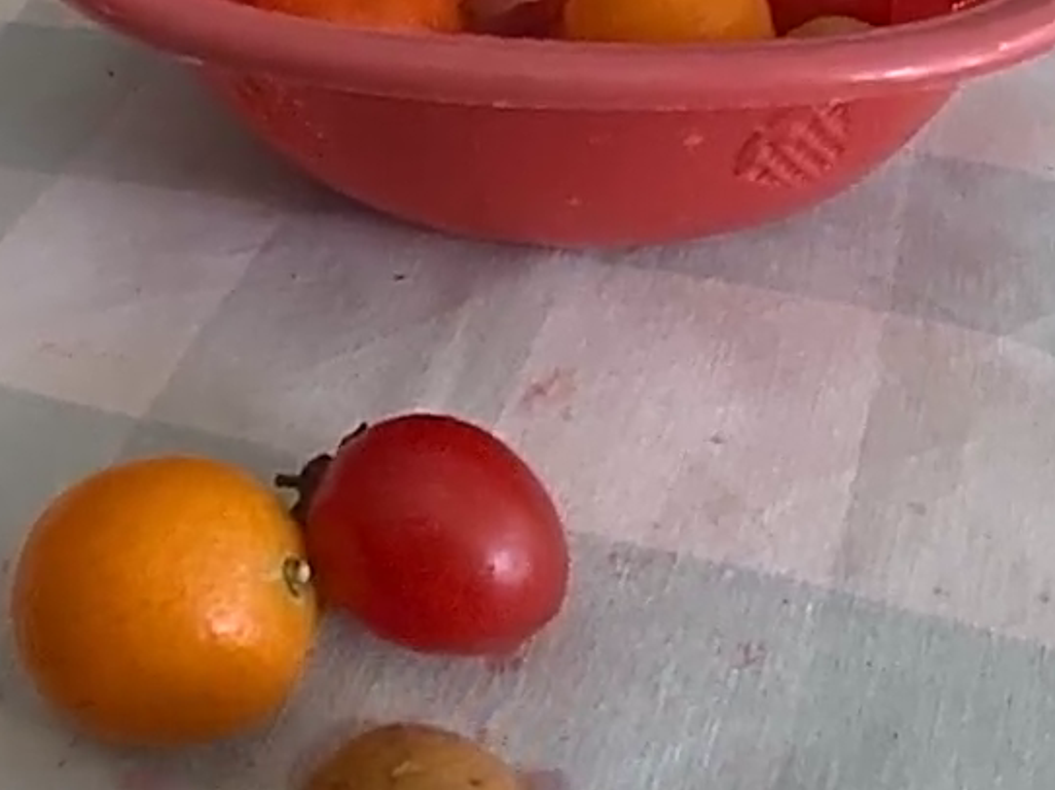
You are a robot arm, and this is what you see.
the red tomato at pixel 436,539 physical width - 31 mm.
